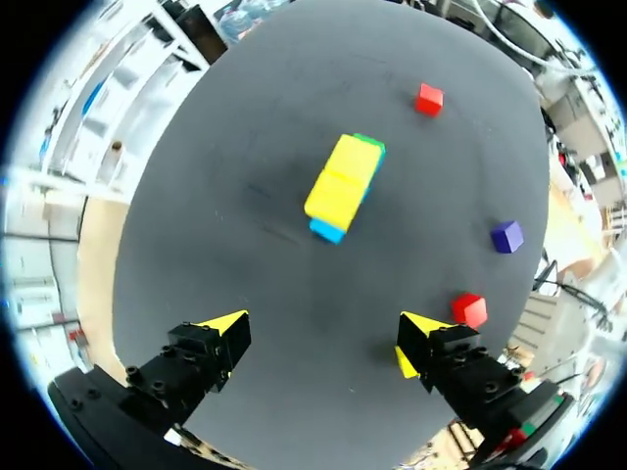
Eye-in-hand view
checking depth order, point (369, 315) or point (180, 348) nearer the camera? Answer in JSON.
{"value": "point (180, 348)"}

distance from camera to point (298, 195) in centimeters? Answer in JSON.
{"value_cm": 22.5}

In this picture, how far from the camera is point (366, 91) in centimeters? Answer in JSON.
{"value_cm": 22.5}

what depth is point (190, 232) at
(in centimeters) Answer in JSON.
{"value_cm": 23.7}

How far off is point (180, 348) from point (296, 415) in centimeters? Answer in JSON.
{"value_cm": 24.9}

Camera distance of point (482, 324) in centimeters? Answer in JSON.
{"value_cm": 19.1}

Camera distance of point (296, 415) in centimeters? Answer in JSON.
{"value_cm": 20.6}

